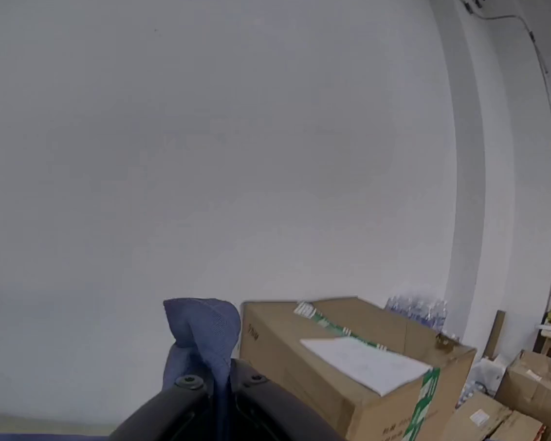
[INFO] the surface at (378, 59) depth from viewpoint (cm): 114.8
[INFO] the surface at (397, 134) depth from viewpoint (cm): 119.3
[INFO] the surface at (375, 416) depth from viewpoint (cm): 42.5
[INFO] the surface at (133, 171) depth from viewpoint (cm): 75.6
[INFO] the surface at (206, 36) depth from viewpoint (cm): 82.8
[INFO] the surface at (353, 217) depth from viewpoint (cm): 108.6
